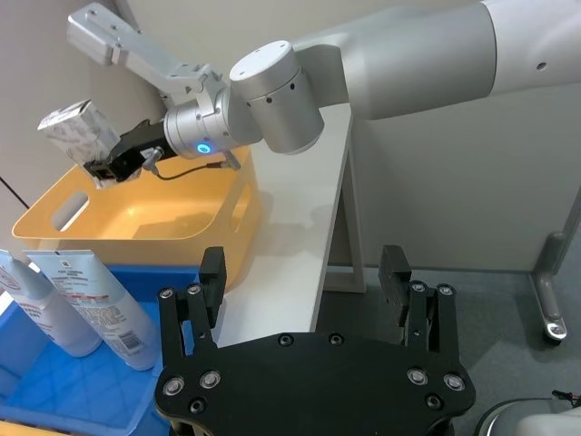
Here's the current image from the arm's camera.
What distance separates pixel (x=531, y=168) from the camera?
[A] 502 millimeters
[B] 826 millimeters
B
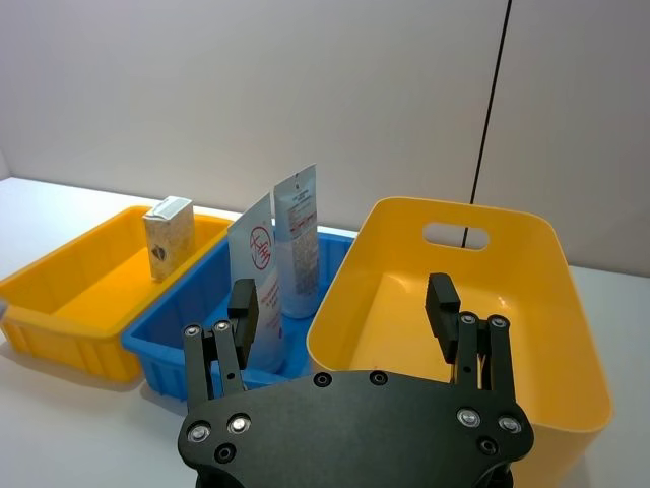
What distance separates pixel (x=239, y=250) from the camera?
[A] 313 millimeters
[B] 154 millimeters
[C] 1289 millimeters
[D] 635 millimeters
A
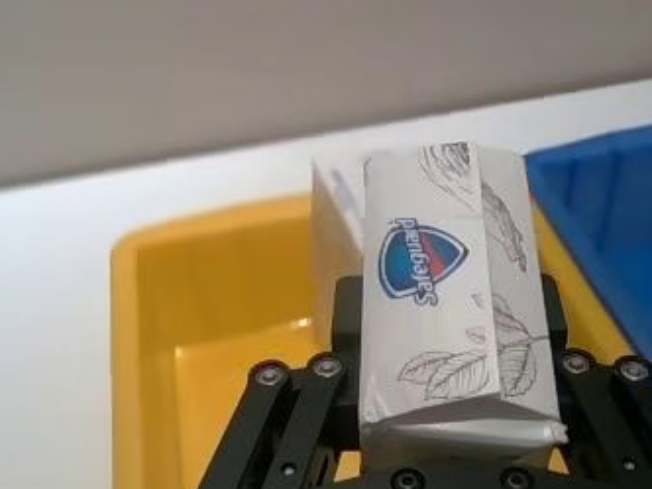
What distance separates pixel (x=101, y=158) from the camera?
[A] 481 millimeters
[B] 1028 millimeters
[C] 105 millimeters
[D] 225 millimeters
A
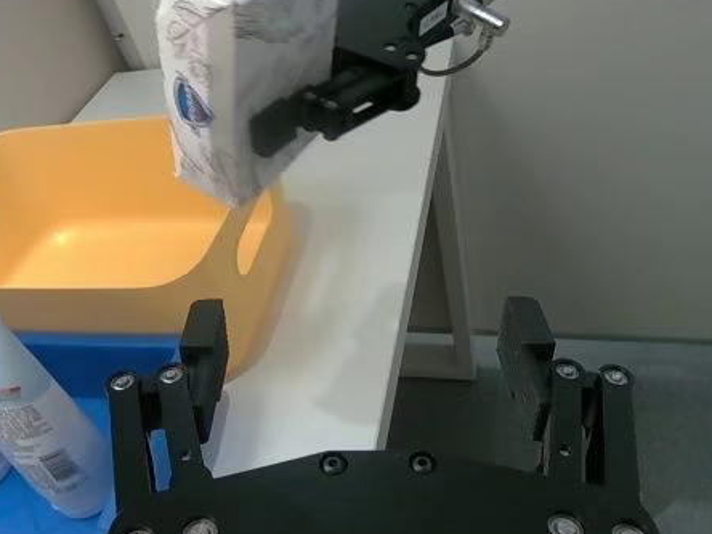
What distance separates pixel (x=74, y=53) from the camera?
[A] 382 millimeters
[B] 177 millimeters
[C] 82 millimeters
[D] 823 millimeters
D
